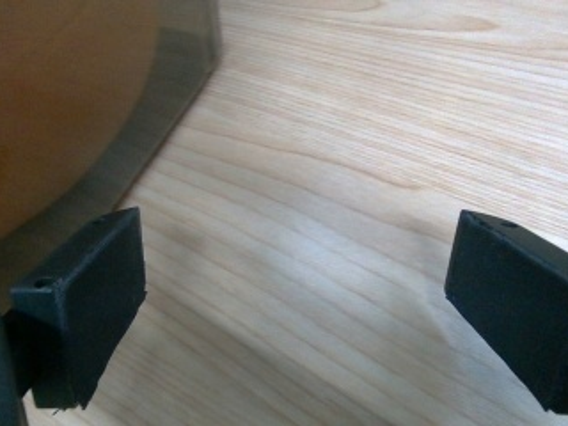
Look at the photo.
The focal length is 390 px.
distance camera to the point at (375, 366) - 10.5 cm
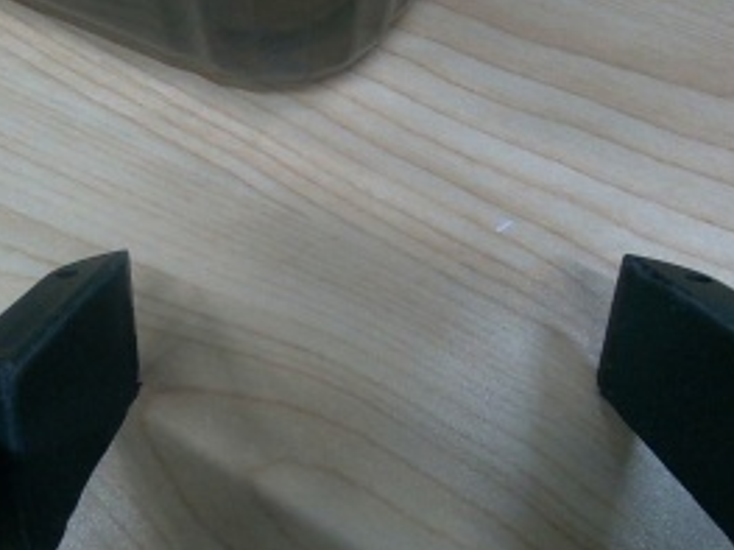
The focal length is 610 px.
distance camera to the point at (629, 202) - 12.3 cm
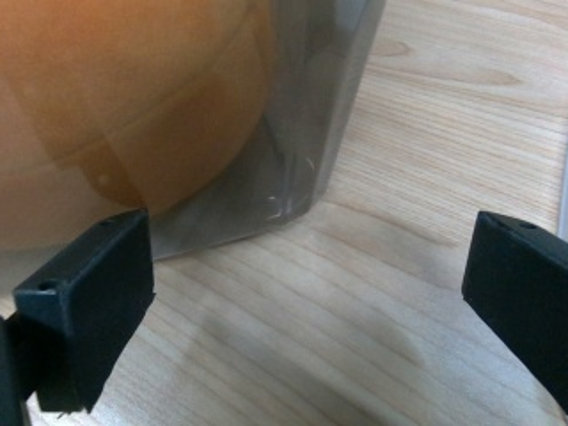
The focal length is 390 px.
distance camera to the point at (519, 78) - 17.8 cm
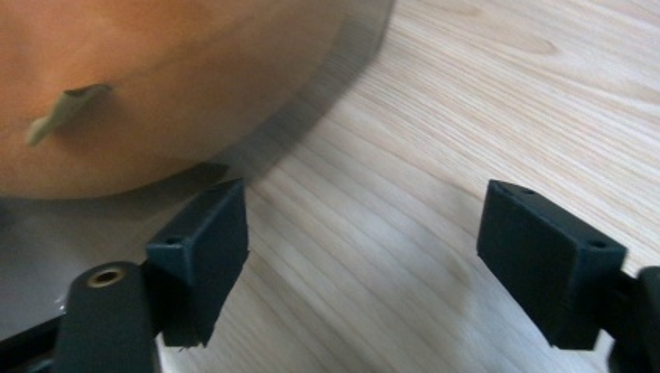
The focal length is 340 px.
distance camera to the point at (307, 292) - 10.6 cm
